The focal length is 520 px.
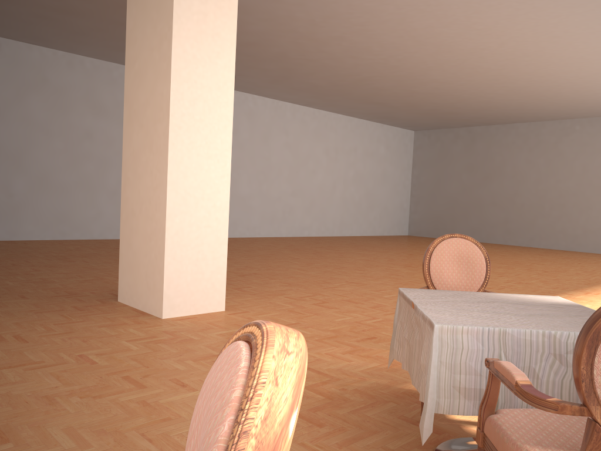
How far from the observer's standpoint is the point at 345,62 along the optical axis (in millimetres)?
10773

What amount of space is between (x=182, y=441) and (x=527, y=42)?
9.03 m

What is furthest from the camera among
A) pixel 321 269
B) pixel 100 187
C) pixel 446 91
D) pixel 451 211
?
pixel 451 211

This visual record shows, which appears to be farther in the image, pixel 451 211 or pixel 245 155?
pixel 451 211

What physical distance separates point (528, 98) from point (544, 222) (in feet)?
15.6

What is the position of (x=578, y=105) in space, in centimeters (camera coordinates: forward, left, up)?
(1388, -741, 336)

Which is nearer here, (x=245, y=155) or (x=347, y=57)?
(x=347, y=57)

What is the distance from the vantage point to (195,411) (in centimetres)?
66

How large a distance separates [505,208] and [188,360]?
15930 millimetres

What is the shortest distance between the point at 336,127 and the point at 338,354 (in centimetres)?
1391

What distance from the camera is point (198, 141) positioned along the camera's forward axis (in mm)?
4628

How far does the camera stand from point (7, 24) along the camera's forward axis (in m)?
9.41

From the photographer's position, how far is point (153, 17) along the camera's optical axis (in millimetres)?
4618

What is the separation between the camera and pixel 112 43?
33.5ft

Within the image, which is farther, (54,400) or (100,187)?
(100,187)

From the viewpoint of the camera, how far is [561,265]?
36.8 ft

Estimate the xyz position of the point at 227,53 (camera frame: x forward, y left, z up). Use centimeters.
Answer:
(477, 67, 163)

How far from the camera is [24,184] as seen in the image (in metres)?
10.7

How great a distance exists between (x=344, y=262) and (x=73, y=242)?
570cm

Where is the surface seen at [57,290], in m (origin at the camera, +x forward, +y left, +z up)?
(5.57, 2.60, -0.63)

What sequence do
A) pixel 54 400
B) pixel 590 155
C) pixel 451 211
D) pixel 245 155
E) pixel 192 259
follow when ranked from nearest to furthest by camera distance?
pixel 54 400 < pixel 192 259 < pixel 245 155 < pixel 590 155 < pixel 451 211

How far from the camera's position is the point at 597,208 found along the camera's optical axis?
1531cm

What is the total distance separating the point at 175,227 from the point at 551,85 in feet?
34.4
